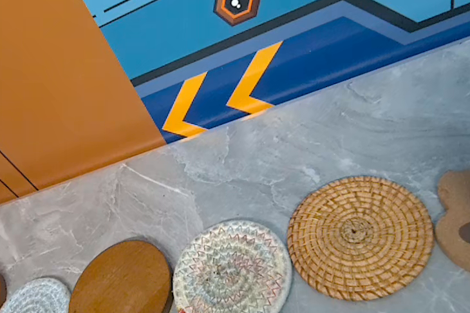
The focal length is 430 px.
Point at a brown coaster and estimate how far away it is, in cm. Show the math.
Pixel: (361, 225)
Opposite edges: (360, 176), (360, 300)
Size in the image = 300 - 176 = 124 px
Real size ~ 10.3 cm
Depth = focal length * real size / size in the image = 430 * 10.3 / 124 = 35.7 cm
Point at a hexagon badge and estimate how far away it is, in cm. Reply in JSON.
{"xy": [236, 2], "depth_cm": 41.8}
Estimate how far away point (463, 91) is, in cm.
38.1
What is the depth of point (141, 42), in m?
0.45
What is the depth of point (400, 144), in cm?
37.9
